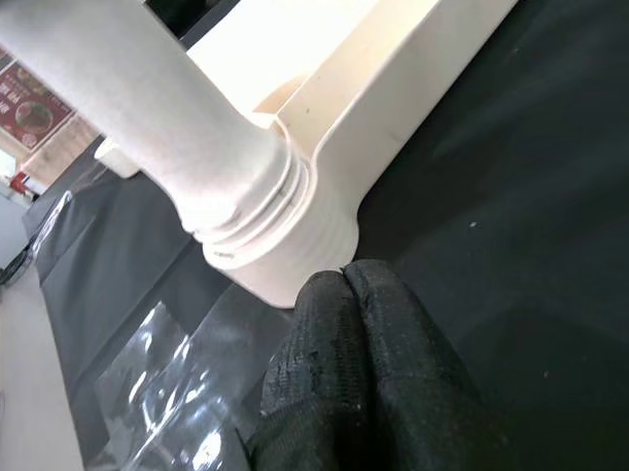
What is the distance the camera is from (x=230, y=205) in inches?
5.41

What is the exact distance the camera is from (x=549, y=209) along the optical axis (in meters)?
0.129

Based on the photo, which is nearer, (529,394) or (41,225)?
(529,394)

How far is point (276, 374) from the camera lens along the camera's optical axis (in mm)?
65

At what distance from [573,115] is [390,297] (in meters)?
0.116

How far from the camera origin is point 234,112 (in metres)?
0.137

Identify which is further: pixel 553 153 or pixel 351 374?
pixel 553 153

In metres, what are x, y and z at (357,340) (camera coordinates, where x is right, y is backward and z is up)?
(0.007, -0.067, -0.017)

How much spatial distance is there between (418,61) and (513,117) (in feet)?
0.147

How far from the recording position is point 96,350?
246mm

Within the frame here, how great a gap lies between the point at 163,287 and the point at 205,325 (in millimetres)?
59

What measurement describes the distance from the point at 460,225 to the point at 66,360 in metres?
0.251

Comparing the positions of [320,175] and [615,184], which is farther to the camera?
[320,175]

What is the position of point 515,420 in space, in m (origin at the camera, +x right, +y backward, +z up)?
(0.051, -0.103, -0.047)

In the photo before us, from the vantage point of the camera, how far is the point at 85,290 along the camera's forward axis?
0.306 m

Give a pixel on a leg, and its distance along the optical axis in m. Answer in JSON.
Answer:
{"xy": [121, 104], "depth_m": 0.114}

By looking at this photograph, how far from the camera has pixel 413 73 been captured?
0.172 m

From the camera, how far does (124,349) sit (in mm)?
227
